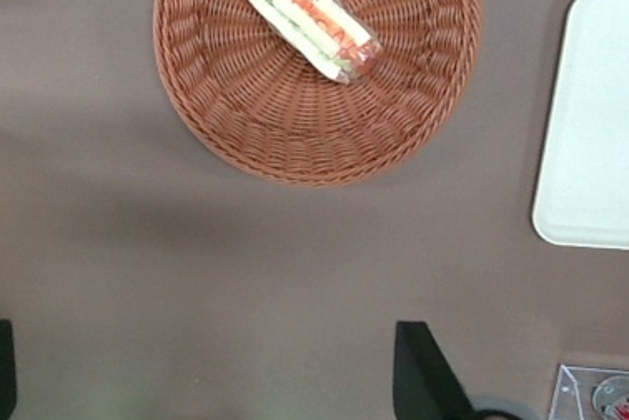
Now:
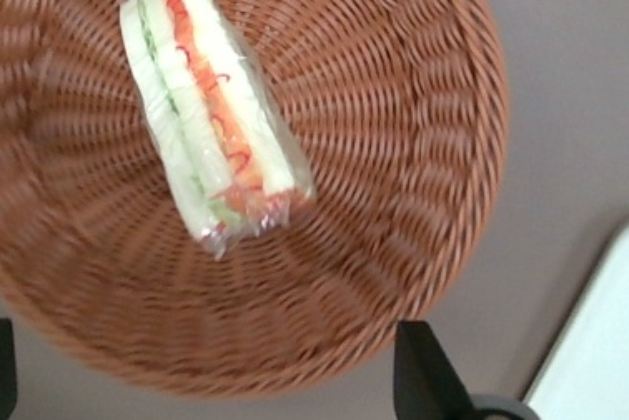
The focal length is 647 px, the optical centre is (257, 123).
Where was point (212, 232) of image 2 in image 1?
[339, 72]
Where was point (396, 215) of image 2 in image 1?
[432, 44]
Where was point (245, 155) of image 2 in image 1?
[341, 33]
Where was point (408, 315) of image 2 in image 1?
[456, 94]
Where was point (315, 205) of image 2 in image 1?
[384, 55]
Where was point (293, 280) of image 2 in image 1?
[386, 103]
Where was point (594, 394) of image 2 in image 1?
[589, 108]
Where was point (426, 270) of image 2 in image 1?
[457, 66]
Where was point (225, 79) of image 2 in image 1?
[315, 0]
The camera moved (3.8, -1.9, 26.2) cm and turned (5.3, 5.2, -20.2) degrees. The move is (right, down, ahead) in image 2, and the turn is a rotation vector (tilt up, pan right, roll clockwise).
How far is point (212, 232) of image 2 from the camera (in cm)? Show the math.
Same point in image 1: (339, 72)
Lens distortion: small
Corrected for the turn = (339, 72) rotated by (-5.3, -5.2, 20.2) degrees = (283, 152)
Disparity in y = 152 - 232 = -80 px
Pixels from centre = 152 - 123 = 29 px
Depth = (focal length * move down - pixels from centre * move ahead) / disparity = (647 * (-1.9) - 29 * 26.2) / (-80) = (-1229.3 - 759.8) / (-80) = -1989.1 / (-80) = 24.9 cm
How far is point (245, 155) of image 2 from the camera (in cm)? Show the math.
Same point in image 1: (341, 33)
Lens distortion: small
Corrected for the turn = (341, 33) rotated by (-5.3, -5.2, 20.2) degrees = (298, 117)
Disparity in x = 298 - 245 = 53 px
Pixels from centre = 298 - 257 = 41 px
Depth = (focal length * move right - pixels from centre * move ahead) / disparity = (647 * 3.8 - 41 * 26.2) / 53 = (2458.6 - 1074.2) / 53 = 1384.4 / 53 = 26.1 cm
